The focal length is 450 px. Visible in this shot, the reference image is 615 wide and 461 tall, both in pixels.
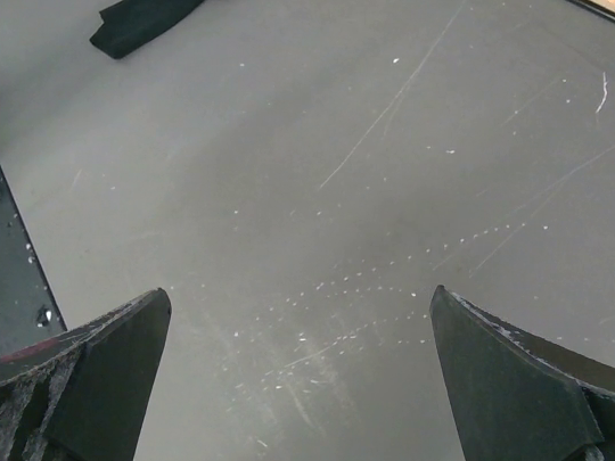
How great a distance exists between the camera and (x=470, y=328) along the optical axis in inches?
4.52

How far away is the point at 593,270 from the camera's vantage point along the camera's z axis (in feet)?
1.060

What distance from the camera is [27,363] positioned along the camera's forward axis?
85 mm

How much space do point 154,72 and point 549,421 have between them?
517 mm

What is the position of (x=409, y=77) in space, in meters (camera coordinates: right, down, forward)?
(0.096, -0.143, 0.419)

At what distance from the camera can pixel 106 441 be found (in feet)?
0.338

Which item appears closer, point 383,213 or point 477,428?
point 477,428

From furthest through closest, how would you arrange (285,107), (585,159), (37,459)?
(285,107)
(585,159)
(37,459)

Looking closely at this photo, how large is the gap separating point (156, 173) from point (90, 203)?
0.076m

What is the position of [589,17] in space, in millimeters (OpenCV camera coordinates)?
(253, -191, 397)

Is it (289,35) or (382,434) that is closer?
(382,434)

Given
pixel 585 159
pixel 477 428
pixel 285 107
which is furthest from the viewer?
pixel 285 107

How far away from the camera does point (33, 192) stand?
0.479 metres

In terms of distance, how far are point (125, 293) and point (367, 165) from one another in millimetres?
248

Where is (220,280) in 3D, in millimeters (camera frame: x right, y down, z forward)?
(-76, 44, 391)

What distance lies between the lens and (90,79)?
1.705ft

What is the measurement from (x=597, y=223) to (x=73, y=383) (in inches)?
14.36

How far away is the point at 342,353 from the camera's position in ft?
1.130

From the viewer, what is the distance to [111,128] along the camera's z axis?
48.5 cm

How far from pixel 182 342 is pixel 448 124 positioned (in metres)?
0.298

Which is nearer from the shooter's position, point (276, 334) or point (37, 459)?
point (37, 459)

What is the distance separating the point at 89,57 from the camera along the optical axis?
533 mm
